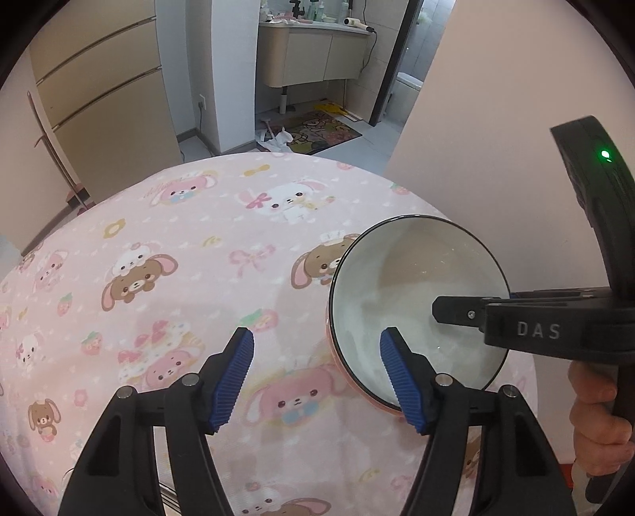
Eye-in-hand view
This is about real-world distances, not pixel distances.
What's the spatial distance between the point at [300, 241] and the point at [439, 126]? Answer: 33.8 cm.
Estimate depth: the point at [286, 282]. Answer: 22.6 cm.
Range to the point at [243, 287]? Answer: 21.6 cm.
What depth does the camera see the point at [257, 131] at? Answer: 149.2 cm.
